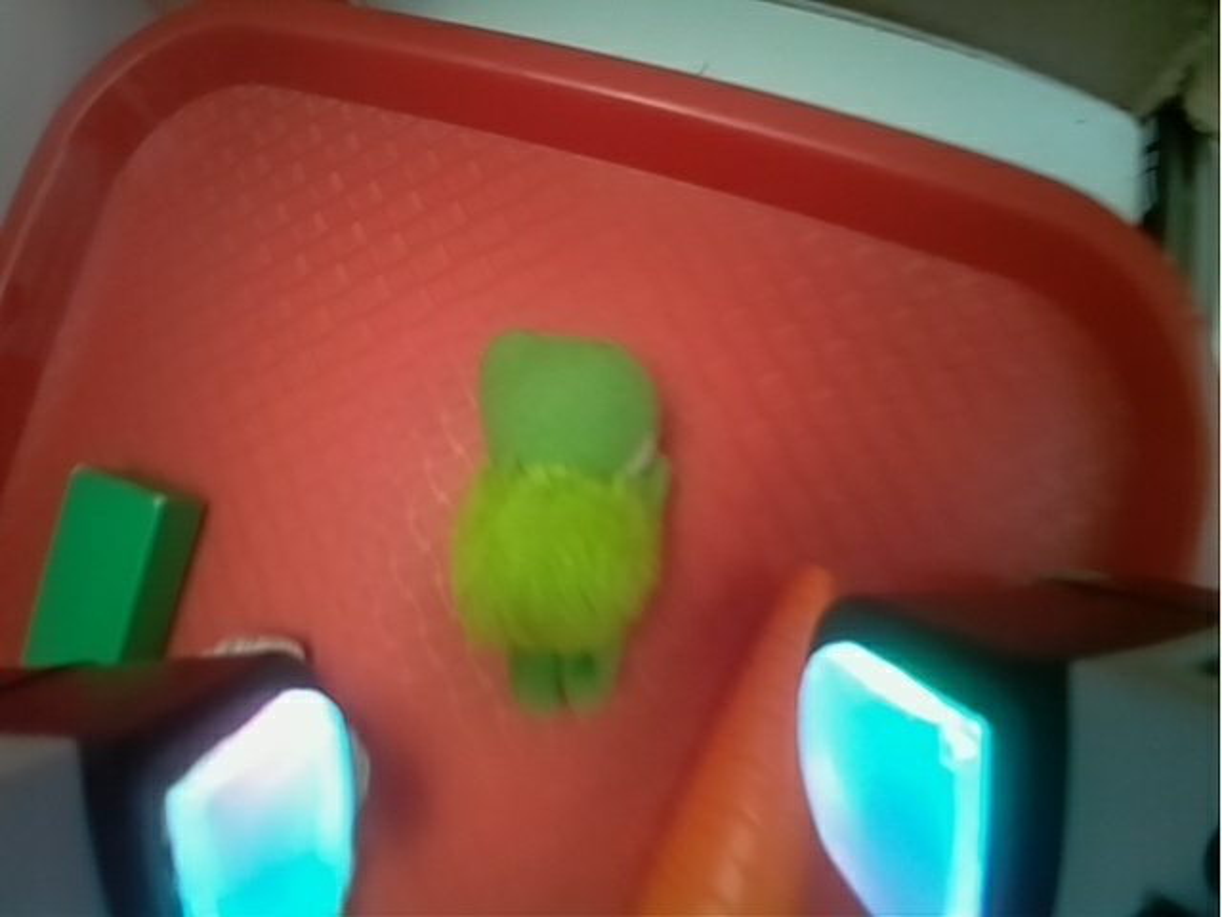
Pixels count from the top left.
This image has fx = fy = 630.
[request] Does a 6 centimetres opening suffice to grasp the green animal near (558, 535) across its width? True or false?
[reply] True
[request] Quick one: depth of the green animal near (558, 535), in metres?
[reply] 0.114
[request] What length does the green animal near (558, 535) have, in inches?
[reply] 2.9
